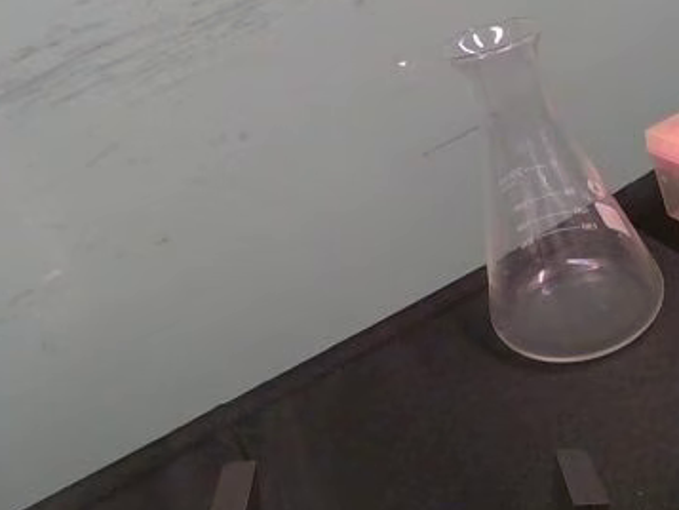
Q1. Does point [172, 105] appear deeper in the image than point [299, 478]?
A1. Yes

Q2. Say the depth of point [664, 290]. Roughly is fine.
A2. Approx. 344 mm

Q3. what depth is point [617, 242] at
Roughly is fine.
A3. Approx. 324 mm

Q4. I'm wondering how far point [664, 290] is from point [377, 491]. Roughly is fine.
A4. Approx. 159 mm

